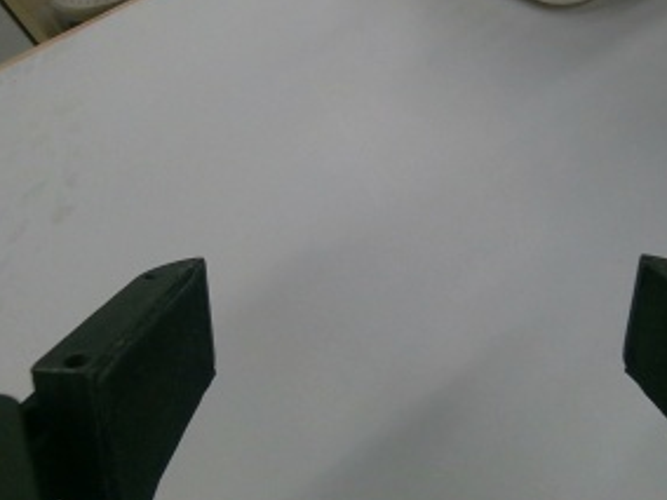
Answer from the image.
In the real scene, the spot at (81, 240) and the spot at (562, 388) are separated by twenty-one centimetres, point to point.
The straight-line distance between the spot at (12, 22) and the spot at (273, 118) is one hundred twenty-two centimetres.
The distance from the camera to the spot at (388, 254) minus the distance to the spot at (111, 461) comes out to twelve centimetres.
Going straight from the spot at (388, 254) to the spot at (64, 219) covers sixteen centimetres.
